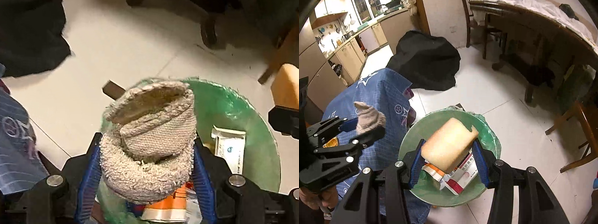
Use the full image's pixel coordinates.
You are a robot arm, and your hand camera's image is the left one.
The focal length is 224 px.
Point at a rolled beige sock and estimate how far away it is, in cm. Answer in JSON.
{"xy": [150, 145], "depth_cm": 9.2}
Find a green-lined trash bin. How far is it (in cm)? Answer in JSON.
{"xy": [256, 119], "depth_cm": 28.8}
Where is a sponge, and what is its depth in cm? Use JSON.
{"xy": [297, 90], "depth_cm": 12.7}
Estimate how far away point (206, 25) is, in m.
1.020
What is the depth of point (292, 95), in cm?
13.1
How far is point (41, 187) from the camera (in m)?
0.068
